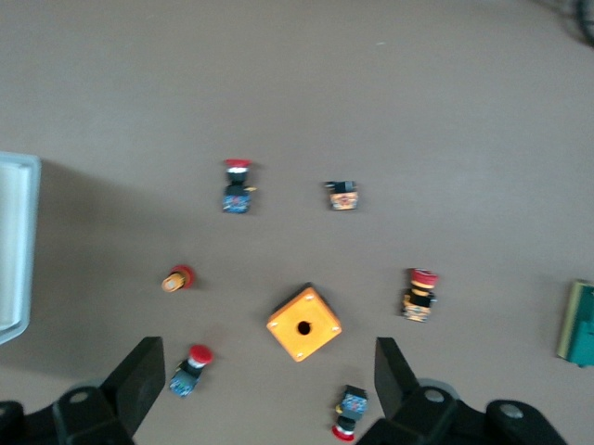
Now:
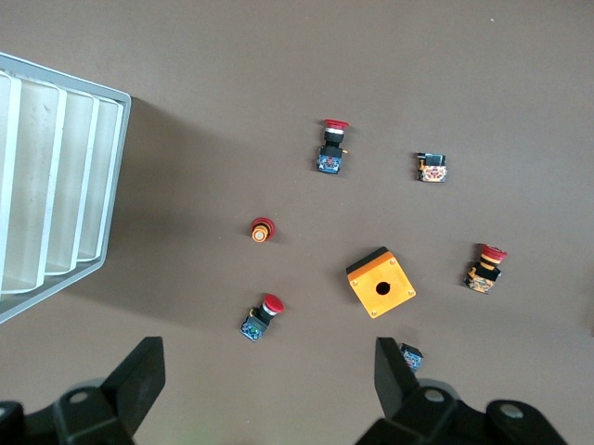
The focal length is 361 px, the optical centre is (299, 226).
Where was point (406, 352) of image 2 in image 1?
[349, 396]
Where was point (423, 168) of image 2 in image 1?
[333, 196]
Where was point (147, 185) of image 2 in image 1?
[63, 245]
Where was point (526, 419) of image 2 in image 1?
on the gripper
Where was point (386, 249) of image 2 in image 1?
[310, 285]
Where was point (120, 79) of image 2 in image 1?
[28, 144]
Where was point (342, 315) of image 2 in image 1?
[277, 360]
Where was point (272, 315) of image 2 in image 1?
[199, 367]
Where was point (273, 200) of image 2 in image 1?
[188, 246]
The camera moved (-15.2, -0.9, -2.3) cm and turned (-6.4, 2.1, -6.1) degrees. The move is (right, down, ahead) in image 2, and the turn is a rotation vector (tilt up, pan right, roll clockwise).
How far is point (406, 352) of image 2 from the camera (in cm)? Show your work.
Same point in image 1: (349, 396)
Lens distortion: small
Without the rotation = (349, 396) rotated by (6.4, -2.1, 6.1) degrees = (318, 352)
Parallax in x = 318 − 406 = -88 px
Pixels from centre = 318 − 299 = 19 px
Depth = (focal length × move right − pixels from centre × move ahead) ÷ parallax = (361 × (-15.2) − 19 × (-2.3)) ÷ (-88) = (-5487.2 − (-43.7)) ÷ (-88) = -5443.5 ÷ (-88) = 61.9 cm
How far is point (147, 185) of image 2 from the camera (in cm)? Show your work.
Same point in image 1: (63, 245)
Lens distortion: small
Without the rotation = (63, 245) rotated by (6.4, -2.1, 6.1) degrees = (44, 178)
Parallax in x = 44 − 147 = -103 px
Pixels from centre = 44 − 299 = -255 px
Depth = (focal length × move right − pixels from centre × move ahead) ÷ parallax = (361 × (-15.2) − (-255) × (-2.3)) ÷ (-103) = (-5487.2 − 586.5) ÷ (-103) = -6073.7 ÷ (-103) = 59.0 cm
